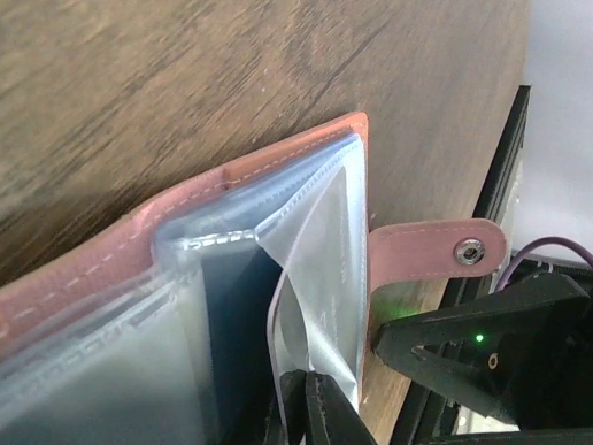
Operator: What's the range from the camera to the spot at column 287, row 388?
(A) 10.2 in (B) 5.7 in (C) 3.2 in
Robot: (C)
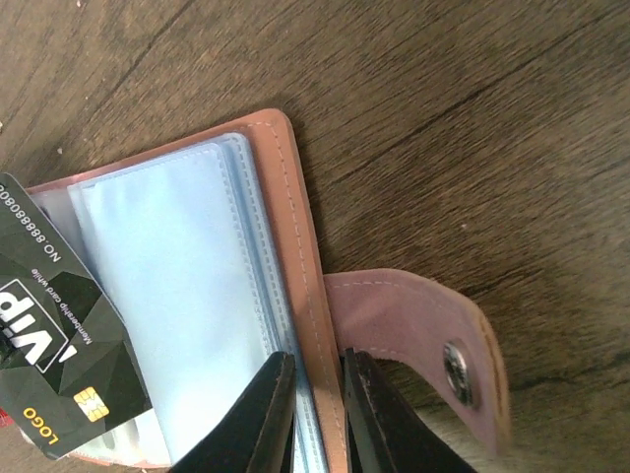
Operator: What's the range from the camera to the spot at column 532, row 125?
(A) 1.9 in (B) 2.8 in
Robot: (B)
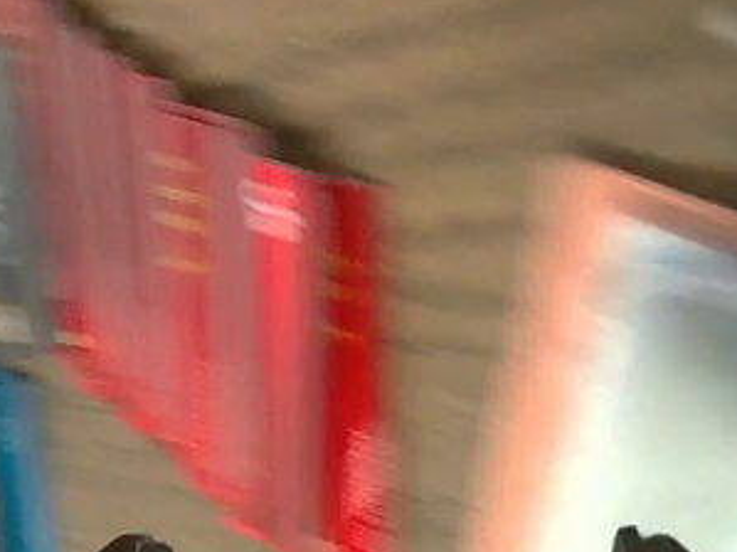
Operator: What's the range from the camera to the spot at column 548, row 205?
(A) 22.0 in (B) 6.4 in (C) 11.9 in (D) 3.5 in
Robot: (B)
